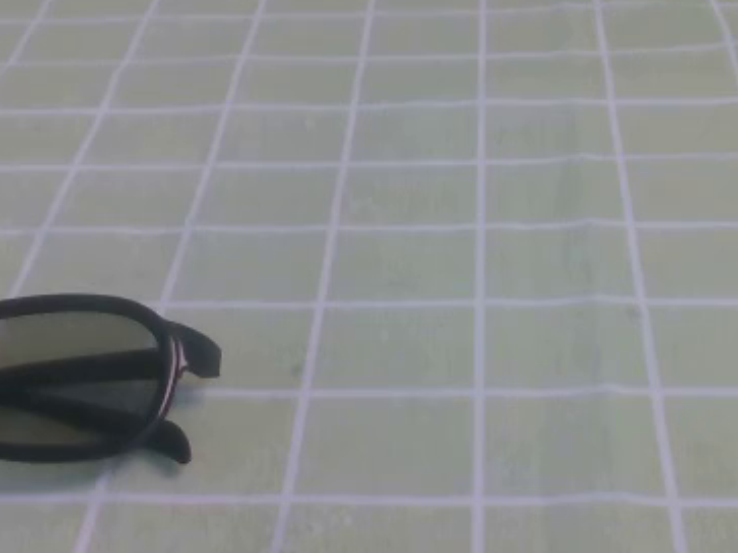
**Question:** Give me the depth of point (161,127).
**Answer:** 48.9 cm

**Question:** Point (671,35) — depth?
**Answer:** 54.1 cm

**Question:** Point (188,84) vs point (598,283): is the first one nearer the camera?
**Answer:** no

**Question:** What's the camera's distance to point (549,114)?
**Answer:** 49.0 cm

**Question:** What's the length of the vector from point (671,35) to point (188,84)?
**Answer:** 21.0 cm

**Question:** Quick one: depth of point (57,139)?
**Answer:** 48.3 cm

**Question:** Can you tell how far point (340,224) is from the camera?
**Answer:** 43.2 cm

